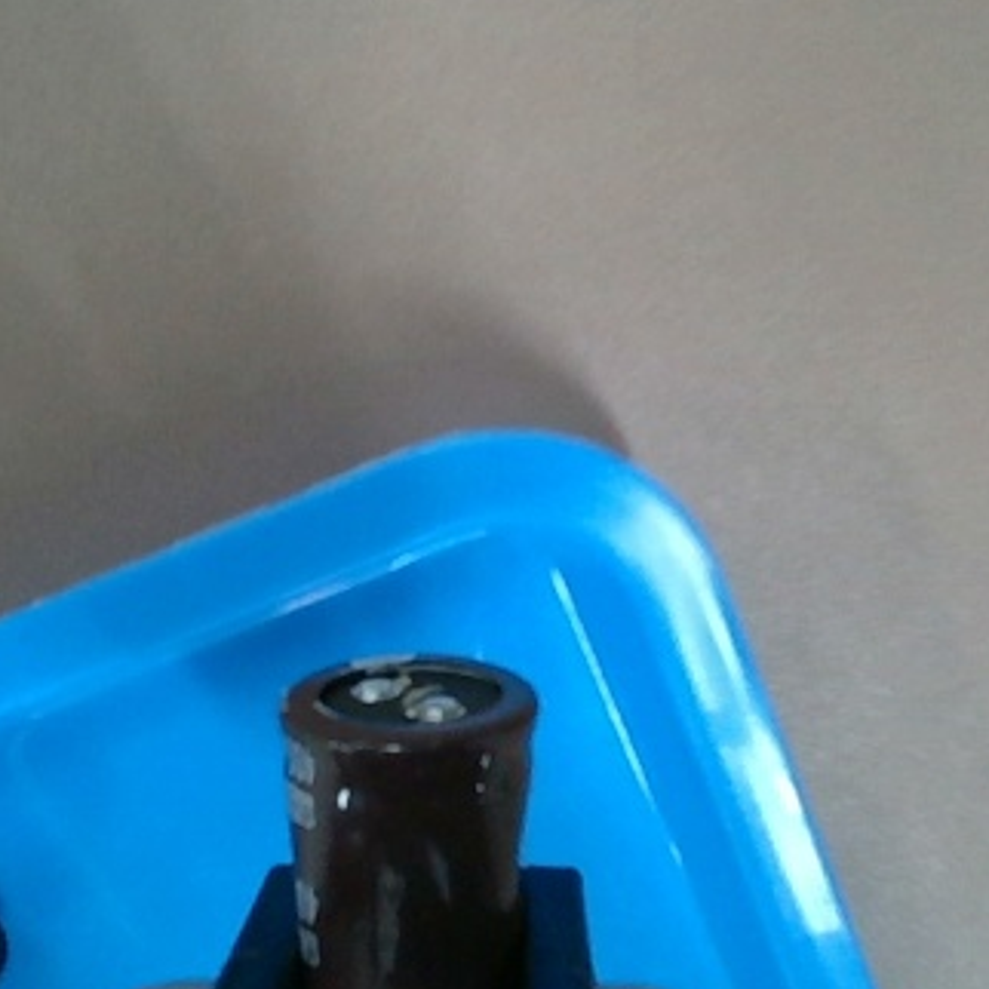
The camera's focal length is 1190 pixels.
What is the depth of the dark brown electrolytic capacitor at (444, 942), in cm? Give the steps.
Physical span ≈ 2.6 cm
Edge pixels: (299, 942), (523, 942)
Span in the image = 523 - 299 = 224 px
Depth = focal length * physical span / span in the image = 1190 * 2.6 / 224 = 13.8 cm
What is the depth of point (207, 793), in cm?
22.0
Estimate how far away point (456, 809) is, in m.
0.129
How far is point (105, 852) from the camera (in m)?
0.222
